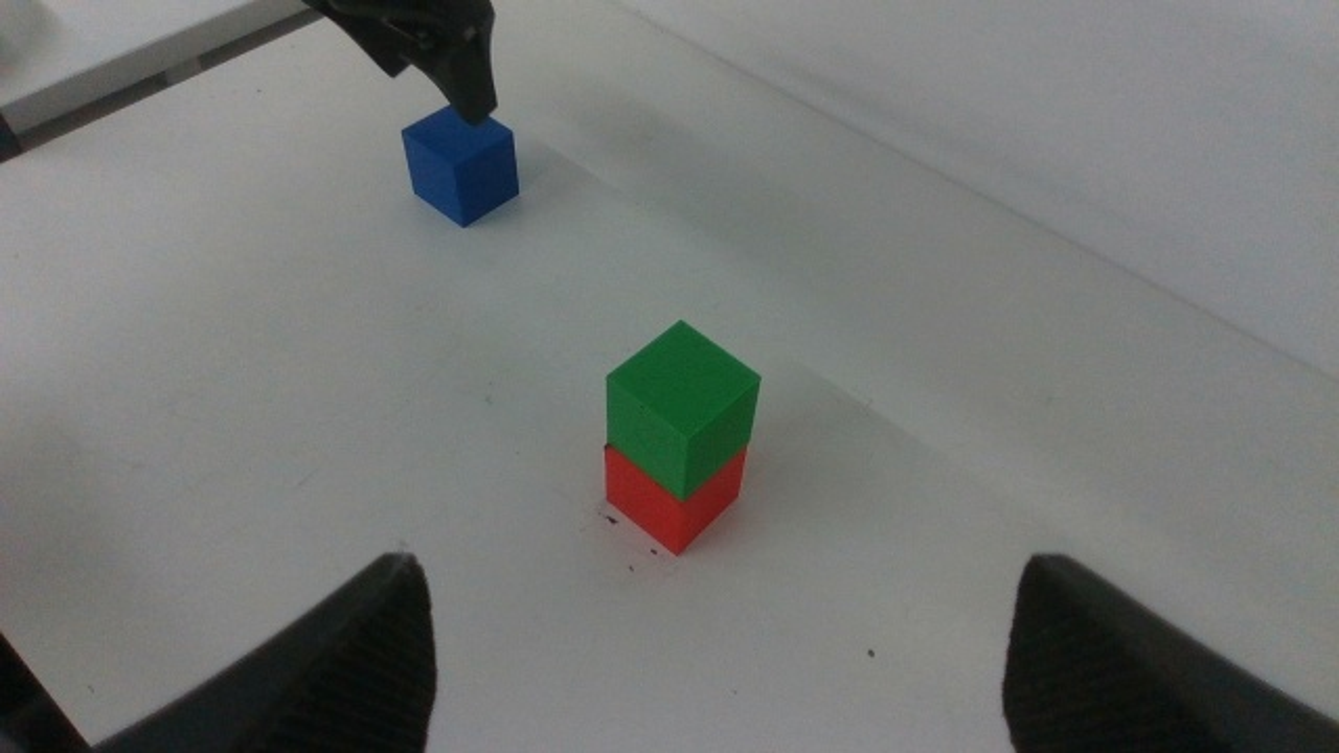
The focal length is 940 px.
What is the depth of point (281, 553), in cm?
47.5
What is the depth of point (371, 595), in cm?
10.2
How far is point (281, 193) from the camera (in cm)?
64.4
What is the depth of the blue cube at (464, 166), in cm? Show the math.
Physical span: about 7.2 cm
Edge pixels: (437, 112), (488, 213)
Span in pixels = sqrt((488 - 437)^2 + (213 - 112)^2) = 113 px
Depth = focal length * physical span / span in pixels = 940 * 7.2 / 113 = 59.9 cm
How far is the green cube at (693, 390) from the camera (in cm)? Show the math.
Physical span: about 6.8 cm
Edge pixels: (634, 461), (726, 352)
Span in pixels = sqrt((726 - 634)^2 + (461 - 352)^2) = 143 px
Depth = focal length * physical span / span in pixels = 940 * 6.8 / 143 = 44.7 cm
